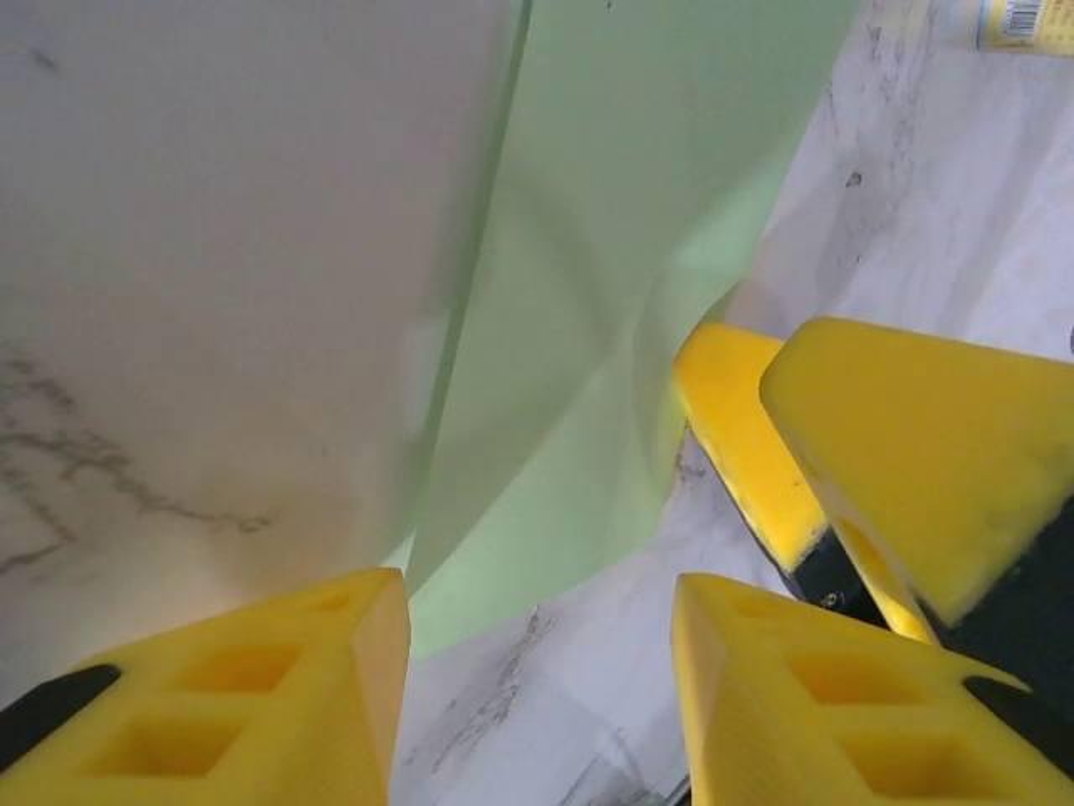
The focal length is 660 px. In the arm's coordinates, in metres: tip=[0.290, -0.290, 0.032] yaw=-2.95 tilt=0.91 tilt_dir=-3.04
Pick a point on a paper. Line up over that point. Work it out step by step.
Paper: at (621, 252)
Where the gripper would land: (435, 535)
Offset right in the image ≈ 0.048 m
Offset up in the image ≈ 0.034 m
Image right, in the arm's axes = (cos(yaw), sin(yaw)) = (cos(-2.95), sin(-2.95)) = (-0.982, -0.190)
Image up, in the arm's axes = (-sin(yaw), cos(yaw)) = (0.190, -0.982)
Move = offset right * image right + offset up * image up = 0.048 * (-0.982, -0.190) + 0.034 * (0.190, -0.982) = (-0.041, -0.043) m
Goal = tip + move = (0.290, -0.290) + (-0.041, -0.043) = (0.249, -0.333) m
Distance to move = sqrt((-0.041)^2 + (-0.043)^2) = 0.059 m
Lined up before moving (within 0.02 m)? 0.059 >= 0.02, so no
